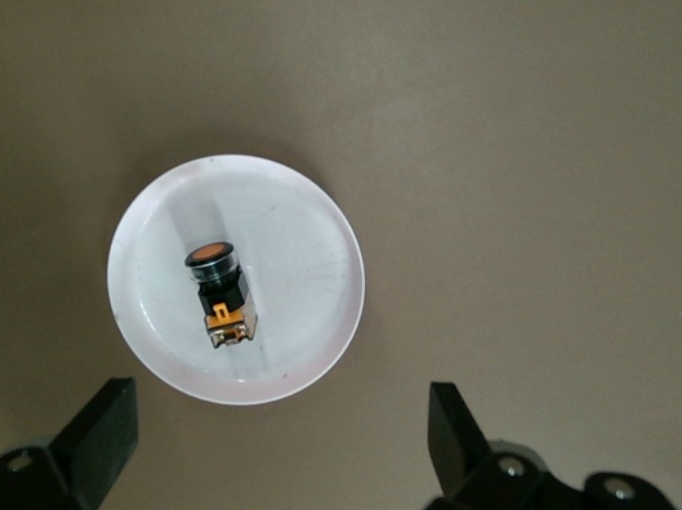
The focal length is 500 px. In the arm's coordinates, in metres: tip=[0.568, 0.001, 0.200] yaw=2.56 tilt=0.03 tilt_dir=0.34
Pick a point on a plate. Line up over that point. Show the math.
Plate: pixel (293, 238)
Going straight down, the gripper lands at: (308, 253)
Error right in the image ≈ -0.011 m
Error up in the image ≈ 0.012 m
Image right, in the arm's axes = (cos(yaw), sin(yaw)) = (cos(2.56), sin(2.56)) = (-0.836, 0.549)
Image up, in the arm's axes = (-sin(yaw), cos(yaw)) = (-0.549, -0.836)
Move = error right * image right + error up * image up = -0.011 * (-0.836, 0.549) + 0.012 * (-0.549, -0.836) = (0.003, -0.016) m
Target = tip + move = (0.568, 0.001) + (0.003, -0.016) = (0.571, -0.015) m
Length of the move = sqrt(0.003^2 + (-0.016)^2) = 0.016 m
Lined up already (within 0.02 m)? 0.016 < 0.02, so yes
